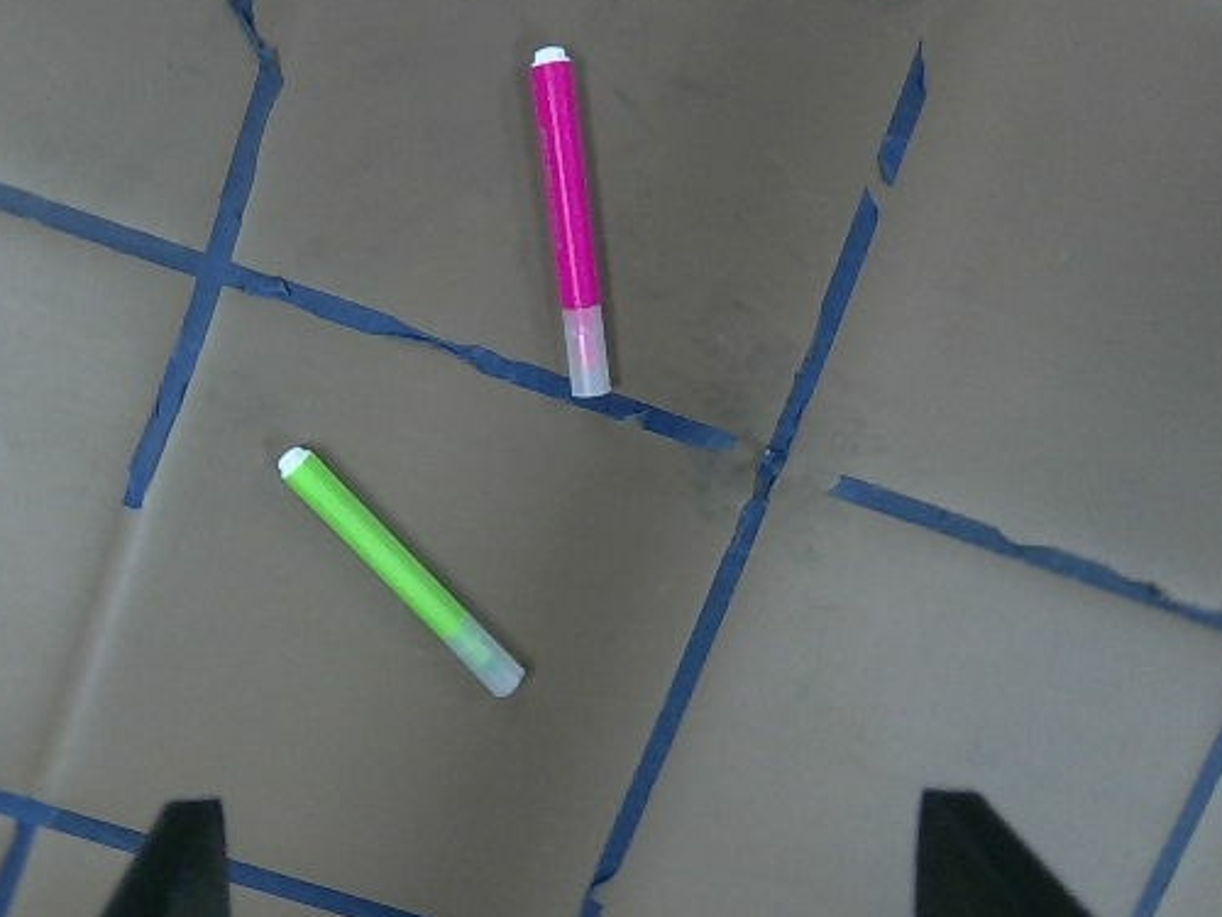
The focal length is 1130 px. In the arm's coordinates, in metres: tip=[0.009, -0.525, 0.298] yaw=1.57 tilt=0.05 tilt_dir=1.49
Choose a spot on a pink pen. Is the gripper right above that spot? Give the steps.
Pink pen: pixel (551, 69)
Going straight down, the gripper lands at: (475, 486)
Gap right in the picture ≈ 0.030 m
Gap up in the picture ≈ 0.161 m
Picture right, in the arm's axes = (cos(yaw), sin(yaw)) = (cos(1.57), sin(1.57)) = (0.001, 1.000)
Picture up, in the arm's axes = (-sin(yaw), cos(yaw)) = (-1.000, 0.001)
Move = gap right * picture right + gap up * picture up = 0.030 * (0.001, 1.000) + 0.161 * (-1.000, 0.001) = (-0.161, 0.030) m
Goal = tip + move = (0.009, -0.525) + (-0.161, 0.030) = (-0.152, -0.495) m
Distance to move = sqrt((-0.161)^2 + 0.030^2) = 0.164 m
Lined up (within 0.02 m)? 0.164 >= 0.02, so no
